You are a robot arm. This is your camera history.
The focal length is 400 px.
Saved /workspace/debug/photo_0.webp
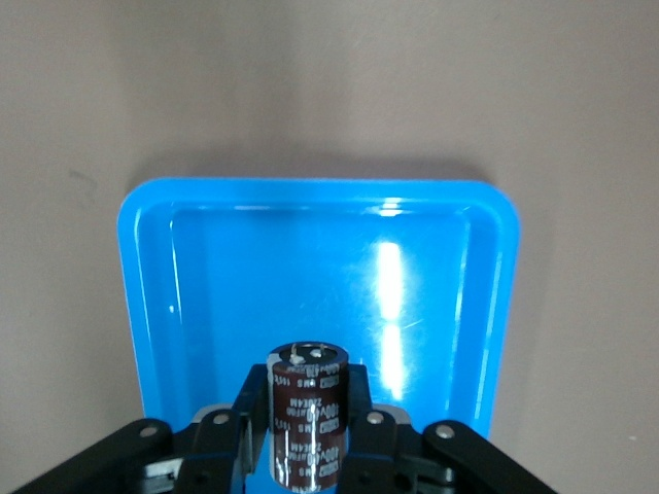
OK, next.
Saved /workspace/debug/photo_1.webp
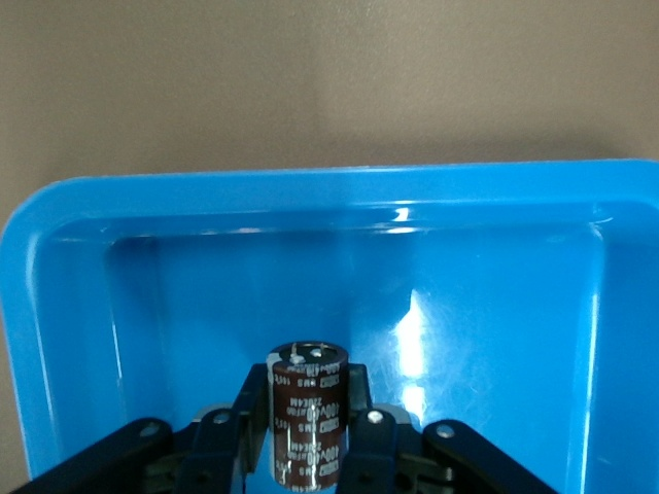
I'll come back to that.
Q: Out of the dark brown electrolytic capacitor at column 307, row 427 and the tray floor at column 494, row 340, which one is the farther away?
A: The tray floor.
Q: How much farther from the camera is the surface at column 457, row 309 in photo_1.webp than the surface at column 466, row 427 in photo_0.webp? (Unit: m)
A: 0.063 m.
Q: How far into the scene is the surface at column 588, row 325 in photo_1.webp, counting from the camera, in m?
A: 0.176 m.
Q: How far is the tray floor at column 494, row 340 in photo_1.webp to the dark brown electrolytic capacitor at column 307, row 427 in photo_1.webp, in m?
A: 0.093 m.
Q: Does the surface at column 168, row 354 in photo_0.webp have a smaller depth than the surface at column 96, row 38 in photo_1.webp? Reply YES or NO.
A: NO.
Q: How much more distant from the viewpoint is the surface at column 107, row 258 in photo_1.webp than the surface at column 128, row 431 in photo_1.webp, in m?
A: 0.056 m.
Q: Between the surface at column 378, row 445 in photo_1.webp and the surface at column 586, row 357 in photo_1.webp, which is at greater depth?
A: The surface at column 586, row 357 in photo_1.webp.
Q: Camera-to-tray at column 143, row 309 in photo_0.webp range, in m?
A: 0.274 m.
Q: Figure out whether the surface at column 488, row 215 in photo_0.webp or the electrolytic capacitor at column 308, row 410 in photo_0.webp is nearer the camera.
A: The electrolytic capacitor at column 308, row 410 in photo_0.webp.
